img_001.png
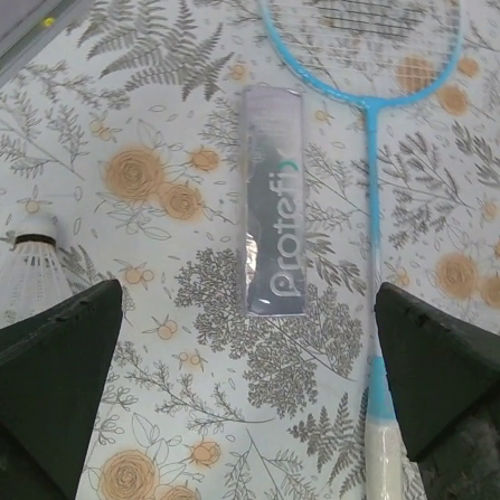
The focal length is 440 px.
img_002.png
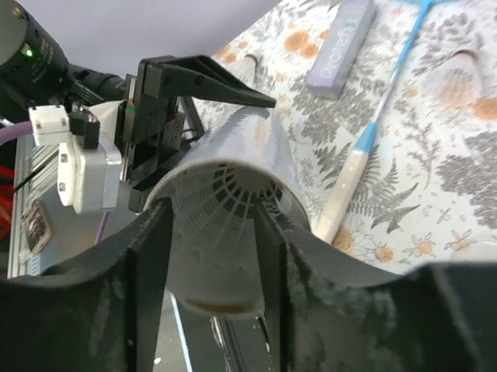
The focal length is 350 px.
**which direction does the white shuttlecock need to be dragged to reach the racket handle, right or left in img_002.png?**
left

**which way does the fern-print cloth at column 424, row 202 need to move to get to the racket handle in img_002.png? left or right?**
left

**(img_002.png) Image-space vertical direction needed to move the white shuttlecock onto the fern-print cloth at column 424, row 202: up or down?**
down

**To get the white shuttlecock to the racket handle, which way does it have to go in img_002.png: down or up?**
down

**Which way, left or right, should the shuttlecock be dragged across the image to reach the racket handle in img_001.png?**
right

